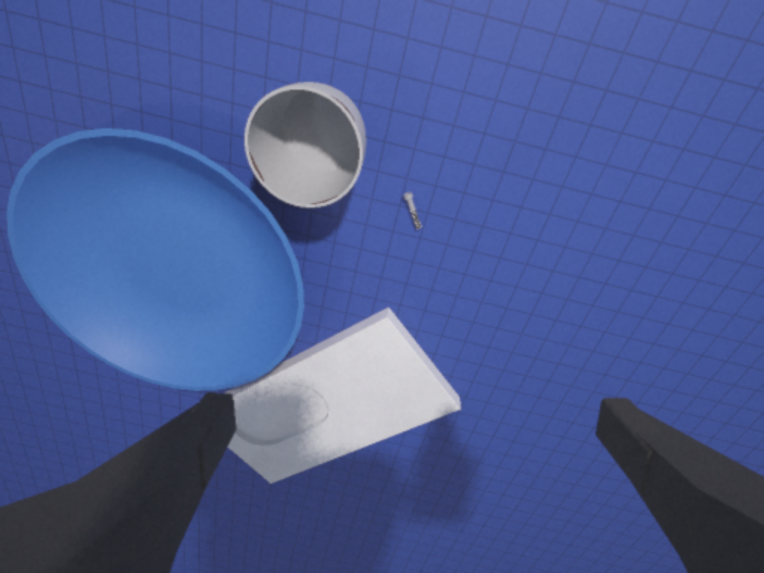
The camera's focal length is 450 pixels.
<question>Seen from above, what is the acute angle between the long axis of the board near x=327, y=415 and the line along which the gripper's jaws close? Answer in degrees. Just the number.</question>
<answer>36</answer>
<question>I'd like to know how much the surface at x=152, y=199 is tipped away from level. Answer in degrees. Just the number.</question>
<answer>0</answer>
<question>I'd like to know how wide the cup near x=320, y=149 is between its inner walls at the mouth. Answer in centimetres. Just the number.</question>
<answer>4</answer>
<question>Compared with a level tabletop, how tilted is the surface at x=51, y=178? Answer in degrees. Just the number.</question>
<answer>47</answer>
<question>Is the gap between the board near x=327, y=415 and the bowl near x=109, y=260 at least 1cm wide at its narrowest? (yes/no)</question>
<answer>yes</answer>
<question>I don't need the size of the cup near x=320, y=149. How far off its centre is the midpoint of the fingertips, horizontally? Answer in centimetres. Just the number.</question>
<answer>6</answer>
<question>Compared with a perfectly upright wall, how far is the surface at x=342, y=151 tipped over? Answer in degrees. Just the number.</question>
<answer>90</answer>
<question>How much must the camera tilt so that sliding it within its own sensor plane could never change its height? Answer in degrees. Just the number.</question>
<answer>32</answer>
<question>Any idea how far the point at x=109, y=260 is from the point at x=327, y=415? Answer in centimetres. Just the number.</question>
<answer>16</answer>
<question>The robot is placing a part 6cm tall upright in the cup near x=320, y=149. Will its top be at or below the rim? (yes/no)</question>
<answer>no</answer>
